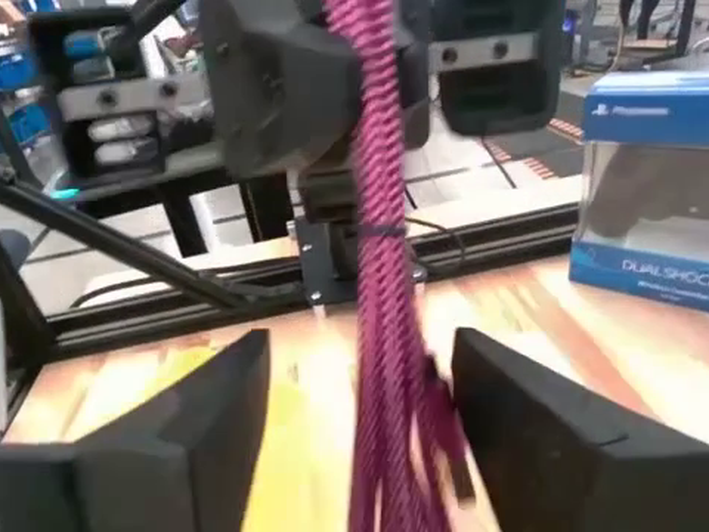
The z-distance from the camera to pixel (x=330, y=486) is 324 millimeters.
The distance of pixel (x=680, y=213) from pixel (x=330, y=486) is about 355 millimeters.
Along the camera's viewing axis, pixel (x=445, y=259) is 524 millimeters out.
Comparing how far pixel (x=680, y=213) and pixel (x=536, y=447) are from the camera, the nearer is pixel (x=536, y=447).
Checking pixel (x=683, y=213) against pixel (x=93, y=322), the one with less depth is pixel (x=683, y=213).
